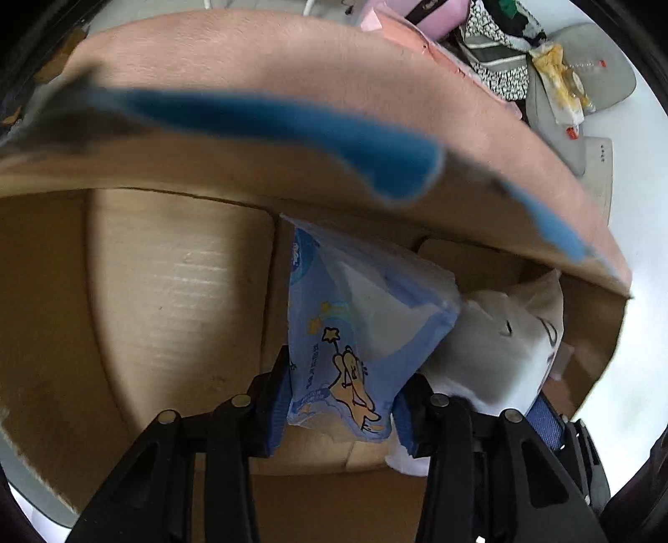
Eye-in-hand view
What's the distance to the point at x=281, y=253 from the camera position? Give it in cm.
13.3
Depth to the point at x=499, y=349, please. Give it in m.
0.089
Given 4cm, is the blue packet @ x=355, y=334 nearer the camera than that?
no
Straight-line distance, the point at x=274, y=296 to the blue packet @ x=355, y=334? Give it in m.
0.064
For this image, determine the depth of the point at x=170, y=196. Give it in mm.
107
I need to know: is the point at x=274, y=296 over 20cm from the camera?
no
